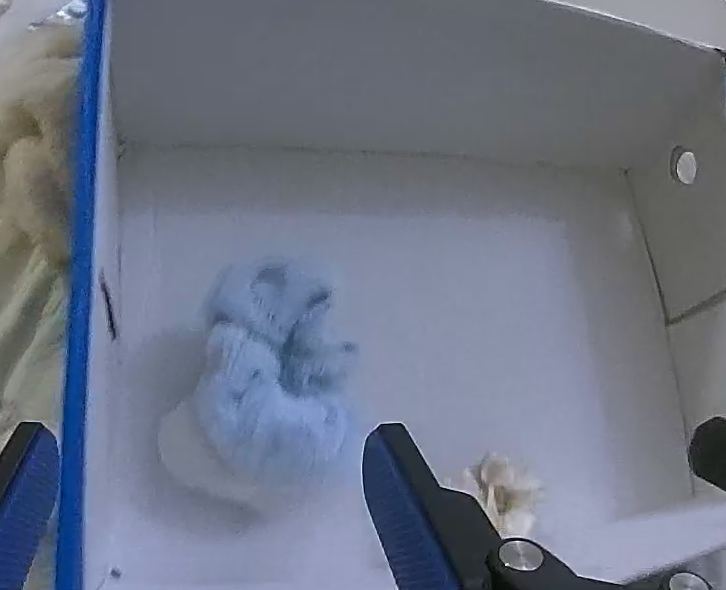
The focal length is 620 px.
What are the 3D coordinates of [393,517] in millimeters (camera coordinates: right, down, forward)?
(7, 38, 102)

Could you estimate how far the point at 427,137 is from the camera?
33.3cm

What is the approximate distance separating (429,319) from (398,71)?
4.78 inches

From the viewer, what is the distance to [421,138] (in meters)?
0.332

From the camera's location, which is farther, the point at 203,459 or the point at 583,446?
the point at 583,446

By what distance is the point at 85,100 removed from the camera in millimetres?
172

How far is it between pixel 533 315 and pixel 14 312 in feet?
0.891

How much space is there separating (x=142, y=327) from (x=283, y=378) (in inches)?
3.01

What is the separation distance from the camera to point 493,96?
0.307m

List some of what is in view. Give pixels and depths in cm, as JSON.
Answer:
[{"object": "light blue fluffy scrunchie", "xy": [276, 371], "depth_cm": 23.3}, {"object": "cream scrunchie", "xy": [503, 480], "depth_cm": 27.0}, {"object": "white box", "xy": [418, 69], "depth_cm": 28.0}]

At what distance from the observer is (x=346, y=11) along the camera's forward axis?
238 millimetres

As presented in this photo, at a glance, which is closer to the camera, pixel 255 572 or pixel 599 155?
pixel 255 572

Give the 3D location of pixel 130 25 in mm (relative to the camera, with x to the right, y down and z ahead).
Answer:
(-90, -111, 221)

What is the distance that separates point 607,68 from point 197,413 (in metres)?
0.263

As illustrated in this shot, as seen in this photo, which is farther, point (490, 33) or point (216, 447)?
point (490, 33)

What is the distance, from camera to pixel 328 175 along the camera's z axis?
12.79 inches

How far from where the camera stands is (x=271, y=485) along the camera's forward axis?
0.223 metres

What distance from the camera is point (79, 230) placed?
15.8 cm
